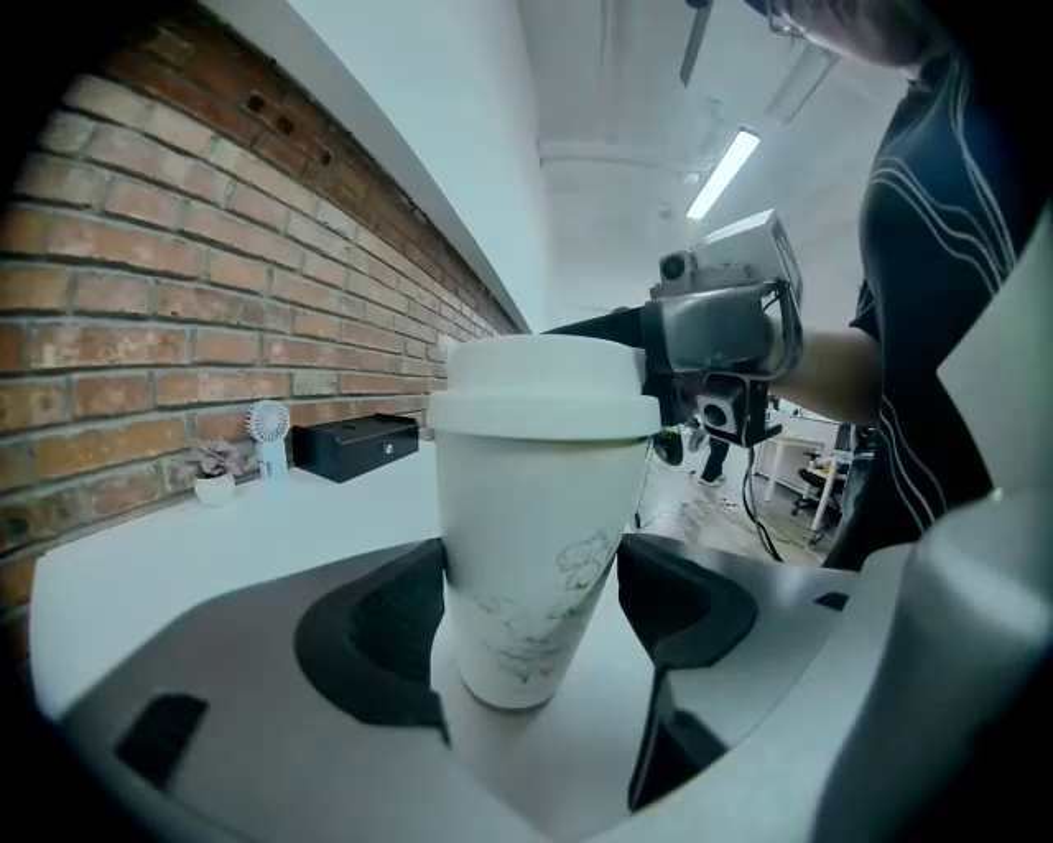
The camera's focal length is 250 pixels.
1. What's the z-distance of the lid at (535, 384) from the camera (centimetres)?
5.5 centimetres.
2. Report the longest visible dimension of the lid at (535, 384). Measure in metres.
0.051 metres.
